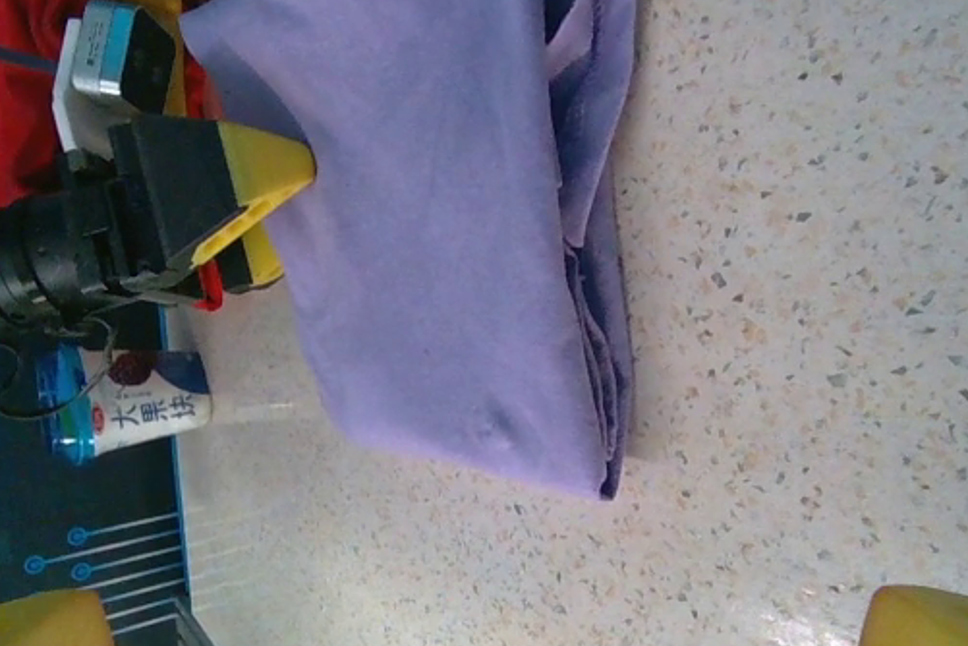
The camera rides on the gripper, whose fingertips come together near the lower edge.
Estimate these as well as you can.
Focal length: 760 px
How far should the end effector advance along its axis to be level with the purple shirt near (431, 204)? 18.4 centimeters
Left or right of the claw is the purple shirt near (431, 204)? left
